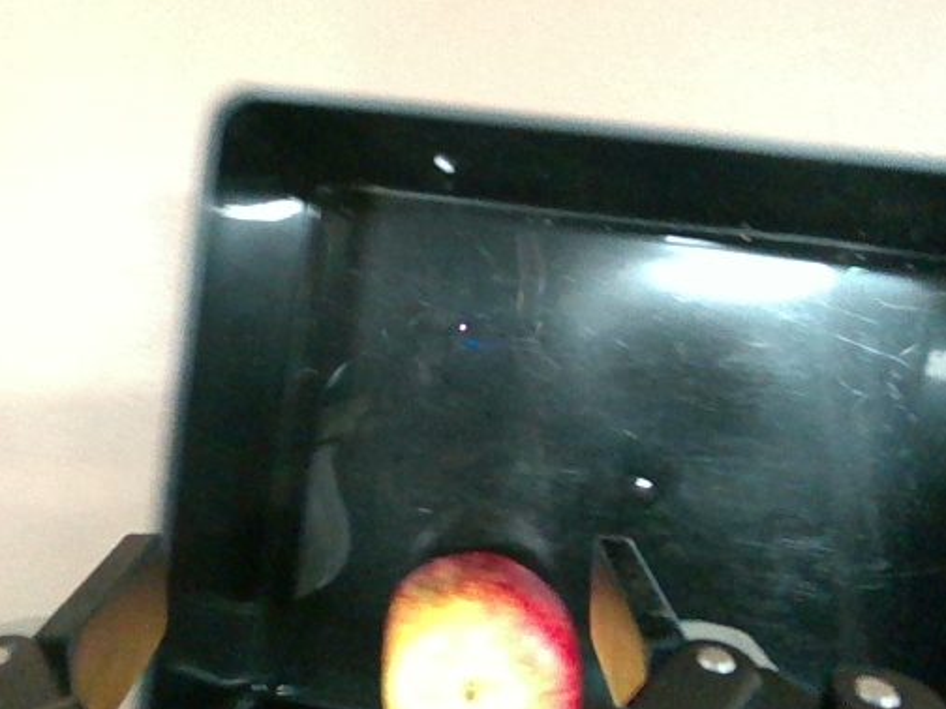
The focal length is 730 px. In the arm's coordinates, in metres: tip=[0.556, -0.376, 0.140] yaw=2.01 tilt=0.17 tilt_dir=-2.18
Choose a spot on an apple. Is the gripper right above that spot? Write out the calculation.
Apple: pixel (479, 655)
Where the gripper would land: (429, 469)
Error right in the image ≈ 0.020 m
Error up in the image ≈ -0.050 m
Image right, in the arm's axes = (cos(yaw), sin(yaw)) = (cos(2.01), sin(2.01)) = (-0.425, 0.905)
Image up, in the arm's axes = (-sin(yaw), cos(yaw)) = (-0.905, -0.425)
Move = error right × image right + error up × image up = 0.020 × (-0.425, 0.905) + (-0.050) × (-0.905, -0.425) = (0.037, 0.039) m
New position = tip + move = (0.556, -0.376) + (0.037, 0.039) = (0.593, -0.337) m
Distance to move = √(0.037² + 0.039²) = 0.054 m
Lined up (within 0.02 m)? 0.054 ≥ 0.02, so no
